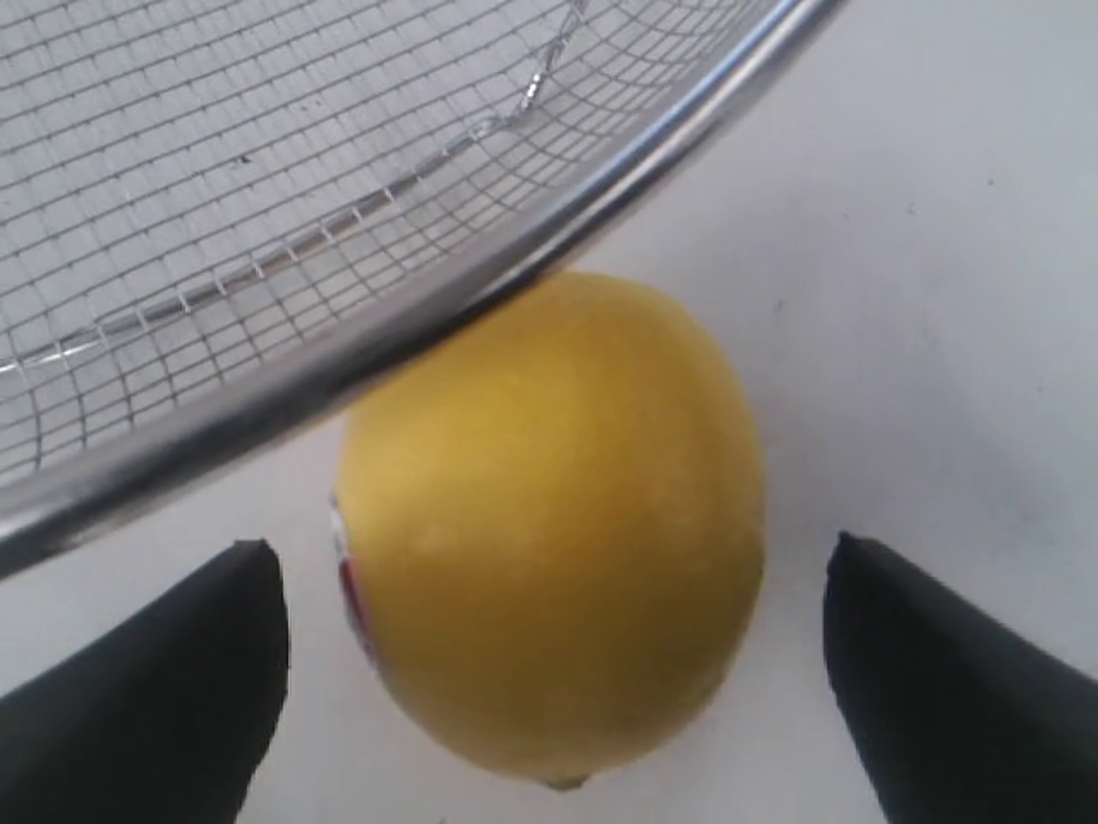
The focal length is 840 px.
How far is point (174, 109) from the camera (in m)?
0.157
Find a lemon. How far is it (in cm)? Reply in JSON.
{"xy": [551, 484], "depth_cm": 9.2}
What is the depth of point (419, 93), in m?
0.164
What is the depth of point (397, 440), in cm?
9.9
